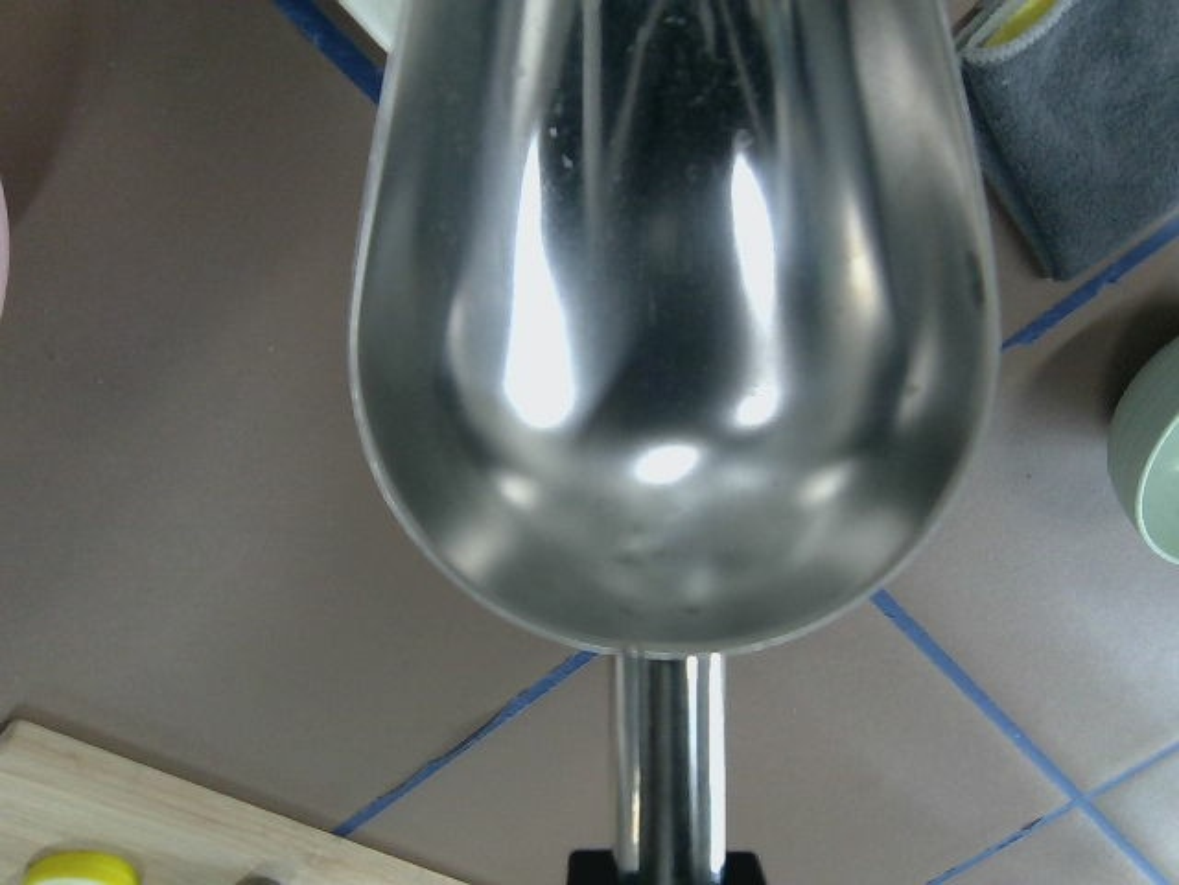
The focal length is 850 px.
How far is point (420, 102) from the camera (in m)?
0.135
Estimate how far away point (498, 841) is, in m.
0.544
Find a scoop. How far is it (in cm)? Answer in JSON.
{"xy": [673, 303], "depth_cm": 12.4}
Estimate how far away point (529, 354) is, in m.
0.127
